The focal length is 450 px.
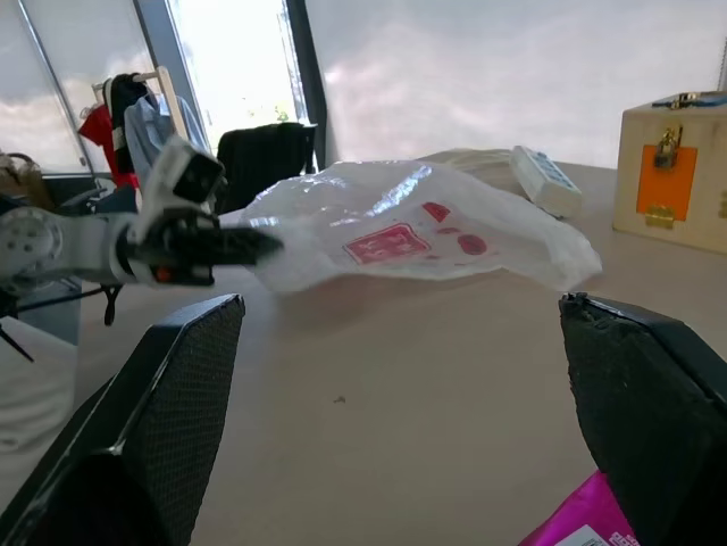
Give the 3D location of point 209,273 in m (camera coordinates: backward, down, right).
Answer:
(-0.354, 0.001, -0.117)

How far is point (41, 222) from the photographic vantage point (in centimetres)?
36.4

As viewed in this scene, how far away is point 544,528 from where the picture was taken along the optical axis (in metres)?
0.178

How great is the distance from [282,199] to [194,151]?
166 mm

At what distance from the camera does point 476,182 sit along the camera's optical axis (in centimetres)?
44.6

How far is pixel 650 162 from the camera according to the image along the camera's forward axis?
0.423 m

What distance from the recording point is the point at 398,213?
0.441 meters

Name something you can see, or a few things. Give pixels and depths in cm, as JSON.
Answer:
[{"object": "bag", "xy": [399, 234], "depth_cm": 43.3}]

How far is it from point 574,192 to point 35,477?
54.2 cm

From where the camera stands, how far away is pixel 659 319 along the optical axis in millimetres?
74

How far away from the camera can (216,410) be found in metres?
0.082

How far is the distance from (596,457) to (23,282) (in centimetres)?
43.0

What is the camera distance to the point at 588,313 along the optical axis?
0.285ft

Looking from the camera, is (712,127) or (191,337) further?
(712,127)

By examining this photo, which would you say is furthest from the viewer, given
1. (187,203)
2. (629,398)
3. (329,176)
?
(329,176)

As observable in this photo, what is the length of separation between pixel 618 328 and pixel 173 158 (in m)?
0.325

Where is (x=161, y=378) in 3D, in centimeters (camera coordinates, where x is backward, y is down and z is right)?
(-6.5, 1.5, -2.8)

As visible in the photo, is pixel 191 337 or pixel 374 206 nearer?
pixel 191 337
